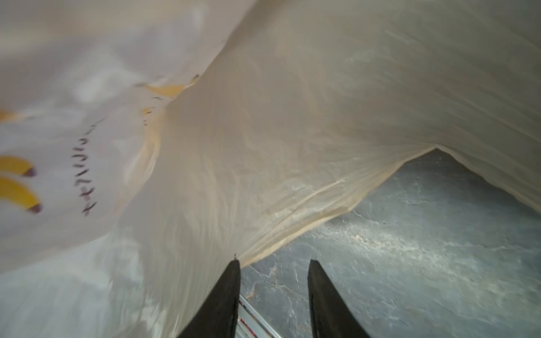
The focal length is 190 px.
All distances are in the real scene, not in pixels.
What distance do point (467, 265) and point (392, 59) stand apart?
143 mm

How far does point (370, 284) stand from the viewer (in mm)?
171

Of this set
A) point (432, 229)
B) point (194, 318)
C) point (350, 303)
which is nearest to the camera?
point (194, 318)

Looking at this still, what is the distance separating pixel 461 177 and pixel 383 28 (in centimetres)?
11.4

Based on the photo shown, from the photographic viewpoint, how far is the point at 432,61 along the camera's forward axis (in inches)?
5.03

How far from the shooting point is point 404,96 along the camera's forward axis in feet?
0.460

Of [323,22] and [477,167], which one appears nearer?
[477,167]

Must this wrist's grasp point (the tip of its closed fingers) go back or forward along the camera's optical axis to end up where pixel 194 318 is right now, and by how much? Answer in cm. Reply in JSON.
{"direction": "back", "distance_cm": 3.4}

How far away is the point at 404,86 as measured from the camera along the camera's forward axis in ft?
0.457

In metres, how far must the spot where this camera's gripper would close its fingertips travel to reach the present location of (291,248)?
0.146

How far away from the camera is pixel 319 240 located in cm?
20.3

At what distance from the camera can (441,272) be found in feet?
0.445

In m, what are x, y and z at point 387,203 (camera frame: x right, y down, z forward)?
(0.093, 0.031, 0.155)

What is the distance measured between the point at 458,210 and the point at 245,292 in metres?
0.299

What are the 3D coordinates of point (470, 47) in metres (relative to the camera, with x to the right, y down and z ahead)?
(0.120, -0.066, 0.115)

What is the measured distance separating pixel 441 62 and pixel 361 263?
0.160m

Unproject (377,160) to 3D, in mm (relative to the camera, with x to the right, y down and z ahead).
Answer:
(86, -2, 156)

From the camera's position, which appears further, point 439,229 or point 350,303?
point 350,303

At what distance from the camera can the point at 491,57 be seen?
0.110 meters

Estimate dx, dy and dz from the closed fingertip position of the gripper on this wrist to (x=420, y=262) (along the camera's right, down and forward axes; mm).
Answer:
(112, 20, 49)

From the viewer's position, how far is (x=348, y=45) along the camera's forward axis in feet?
0.533

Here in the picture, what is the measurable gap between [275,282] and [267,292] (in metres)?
0.029

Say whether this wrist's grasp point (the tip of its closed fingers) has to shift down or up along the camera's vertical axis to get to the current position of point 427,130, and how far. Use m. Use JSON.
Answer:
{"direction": "up", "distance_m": 0.072}

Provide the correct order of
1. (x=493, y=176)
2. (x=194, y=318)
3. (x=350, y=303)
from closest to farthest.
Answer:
1. (x=194, y=318)
2. (x=493, y=176)
3. (x=350, y=303)

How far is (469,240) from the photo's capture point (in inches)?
4.90

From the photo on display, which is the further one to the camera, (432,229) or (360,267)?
(360,267)
